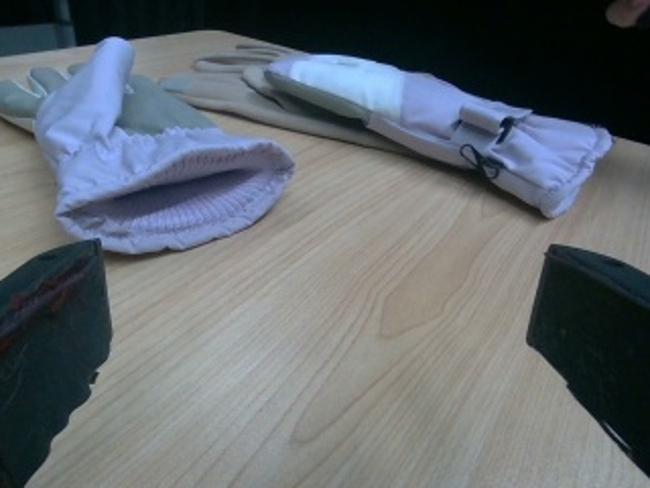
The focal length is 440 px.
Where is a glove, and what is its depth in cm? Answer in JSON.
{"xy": [533, 153], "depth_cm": 26.4}
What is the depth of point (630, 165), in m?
0.346
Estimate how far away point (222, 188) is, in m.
0.226
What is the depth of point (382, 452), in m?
0.135
